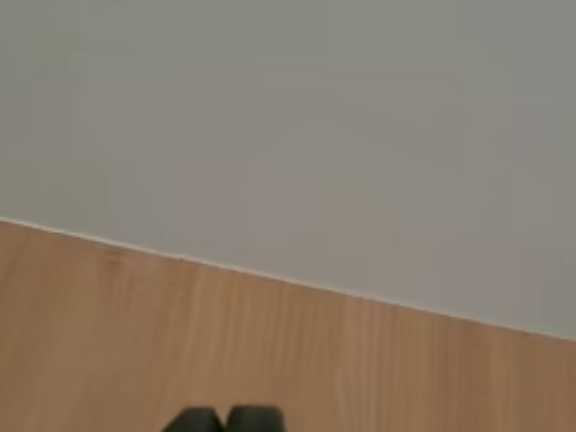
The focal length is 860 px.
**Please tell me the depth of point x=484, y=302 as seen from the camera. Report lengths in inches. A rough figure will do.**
19 in, roughly.

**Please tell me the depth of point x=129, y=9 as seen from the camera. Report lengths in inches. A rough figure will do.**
14 in, roughly.

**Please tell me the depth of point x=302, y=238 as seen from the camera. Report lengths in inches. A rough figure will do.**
18 in, roughly.

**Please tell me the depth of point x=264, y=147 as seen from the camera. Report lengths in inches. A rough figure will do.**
16 in, roughly.

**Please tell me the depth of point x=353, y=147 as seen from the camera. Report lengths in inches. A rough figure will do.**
16 in, roughly.

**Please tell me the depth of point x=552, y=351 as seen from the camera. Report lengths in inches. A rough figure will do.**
19 in, roughly.

